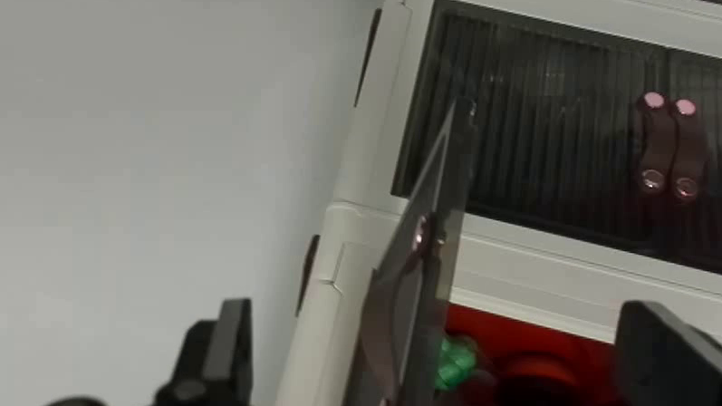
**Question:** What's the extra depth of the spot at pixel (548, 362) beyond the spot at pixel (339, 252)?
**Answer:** My estimate is 101 mm.

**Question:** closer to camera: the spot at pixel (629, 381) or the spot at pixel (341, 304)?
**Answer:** I'd say the spot at pixel (629, 381).

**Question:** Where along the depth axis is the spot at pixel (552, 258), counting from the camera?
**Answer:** Close to 460 mm.

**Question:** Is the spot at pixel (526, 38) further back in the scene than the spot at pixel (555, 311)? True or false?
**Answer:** true

